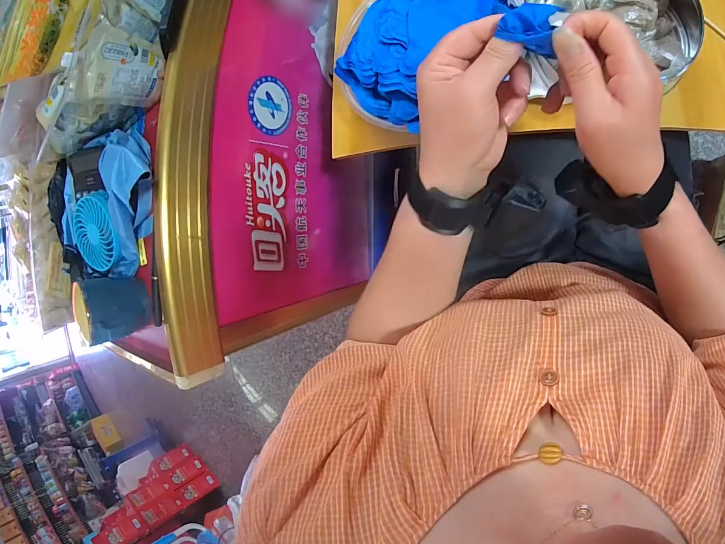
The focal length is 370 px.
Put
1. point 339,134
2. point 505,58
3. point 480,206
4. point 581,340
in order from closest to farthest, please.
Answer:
point 505,58, point 581,340, point 480,206, point 339,134

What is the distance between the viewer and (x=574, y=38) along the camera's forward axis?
16.4 cm

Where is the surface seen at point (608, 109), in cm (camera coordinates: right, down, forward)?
(14.0, -9.9, 16.9)

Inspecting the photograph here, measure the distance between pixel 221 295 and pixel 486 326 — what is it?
320mm

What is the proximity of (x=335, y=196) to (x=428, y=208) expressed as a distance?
16.02 inches

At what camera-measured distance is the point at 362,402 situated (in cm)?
26.3

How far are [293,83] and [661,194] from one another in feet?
1.821

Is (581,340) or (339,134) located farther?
(339,134)

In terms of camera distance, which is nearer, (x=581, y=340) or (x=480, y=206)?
(x=581, y=340)

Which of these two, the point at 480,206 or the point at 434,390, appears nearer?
the point at 434,390

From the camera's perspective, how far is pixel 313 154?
58.2 cm

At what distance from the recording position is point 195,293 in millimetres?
389

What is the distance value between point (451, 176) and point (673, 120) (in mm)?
275

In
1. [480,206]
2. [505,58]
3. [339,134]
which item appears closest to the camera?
[505,58]

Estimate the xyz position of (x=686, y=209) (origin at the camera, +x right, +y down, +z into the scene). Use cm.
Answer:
(23.3, -4.8, 19.3)

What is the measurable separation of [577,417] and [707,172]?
0.775 meters

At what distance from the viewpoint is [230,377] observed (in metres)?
1.386

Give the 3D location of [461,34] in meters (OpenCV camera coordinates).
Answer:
(0.058, -0.162, 0.209)

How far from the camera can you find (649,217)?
20.3 centimetres

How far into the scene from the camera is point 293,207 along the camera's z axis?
55.4 centimetres

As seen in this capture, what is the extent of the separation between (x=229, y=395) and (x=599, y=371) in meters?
1.462

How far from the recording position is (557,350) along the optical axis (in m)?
0.227

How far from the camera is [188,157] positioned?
0.369 metres
